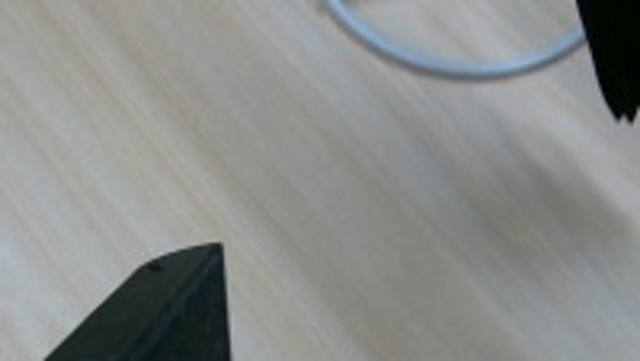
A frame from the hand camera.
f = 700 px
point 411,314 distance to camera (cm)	24.4
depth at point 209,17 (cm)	29.0
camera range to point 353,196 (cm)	26.1
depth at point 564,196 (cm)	25.6
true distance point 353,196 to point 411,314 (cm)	4.9
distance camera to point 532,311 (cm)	24.1
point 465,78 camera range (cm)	27.4
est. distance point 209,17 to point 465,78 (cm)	10.4
